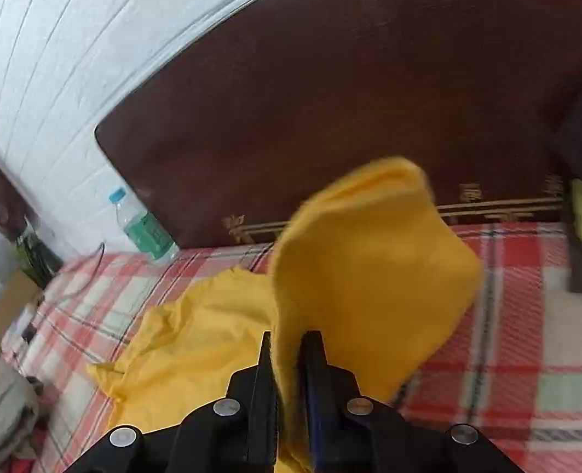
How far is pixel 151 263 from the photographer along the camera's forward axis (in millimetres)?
575

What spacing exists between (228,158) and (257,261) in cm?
12.8

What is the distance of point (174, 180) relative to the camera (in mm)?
434

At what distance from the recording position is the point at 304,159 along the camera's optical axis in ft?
1.042

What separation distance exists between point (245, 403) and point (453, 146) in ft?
0.790

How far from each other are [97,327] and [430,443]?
1.996 ft

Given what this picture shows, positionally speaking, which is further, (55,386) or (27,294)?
(27,294)

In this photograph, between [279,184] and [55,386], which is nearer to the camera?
[279,184]

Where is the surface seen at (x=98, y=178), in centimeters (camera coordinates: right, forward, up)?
(-36.3, 56.0, 11.3)

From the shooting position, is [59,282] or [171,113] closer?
[171,113]

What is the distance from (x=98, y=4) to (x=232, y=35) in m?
0.211

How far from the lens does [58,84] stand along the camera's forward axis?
411mm

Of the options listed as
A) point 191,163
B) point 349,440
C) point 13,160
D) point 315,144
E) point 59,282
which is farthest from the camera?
point 59,282

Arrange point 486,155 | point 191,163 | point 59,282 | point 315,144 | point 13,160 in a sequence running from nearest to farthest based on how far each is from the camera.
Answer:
point 486,155
point 315,144
point 191,163
point 13,160
point 59,282

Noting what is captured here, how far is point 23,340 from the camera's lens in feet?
2.447

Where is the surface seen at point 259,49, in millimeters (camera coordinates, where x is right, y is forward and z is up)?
(-26, 251, 156)

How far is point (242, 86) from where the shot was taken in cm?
28.5

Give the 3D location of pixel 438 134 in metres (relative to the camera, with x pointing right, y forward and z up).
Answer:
(0.115, 0.238, 0.081)

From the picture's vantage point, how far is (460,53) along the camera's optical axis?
189mm

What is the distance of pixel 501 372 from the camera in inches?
6.80

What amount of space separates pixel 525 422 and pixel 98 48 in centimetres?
55.8

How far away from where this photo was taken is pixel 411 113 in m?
0.238

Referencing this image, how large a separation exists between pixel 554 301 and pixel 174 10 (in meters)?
0.411
